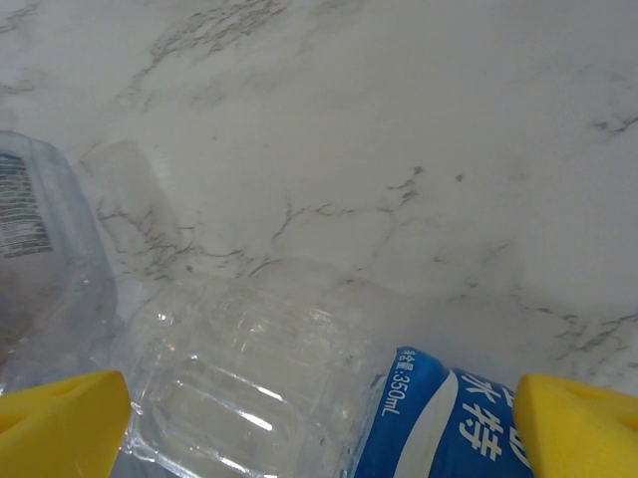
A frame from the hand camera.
Q1. the depth at the marble worktop at (399, 119)?
A1. 157 mm

Q2. I'd like the distance from the camera to point (48, 176).
A2. 151 mm

Q3. What distance separates the marble worktop at (399, 119) from point (143, 19)?
A3. 135 mm

Q4. Estimate the distance between the camera and point (324, 314).
A4. 156 mm

Q5. How far from point (493, 276) is point (48, 176)?
A5. 174 mm

Q6. Compute the depth of point (448, 63) in camera coordinates.
A6. 155 mm

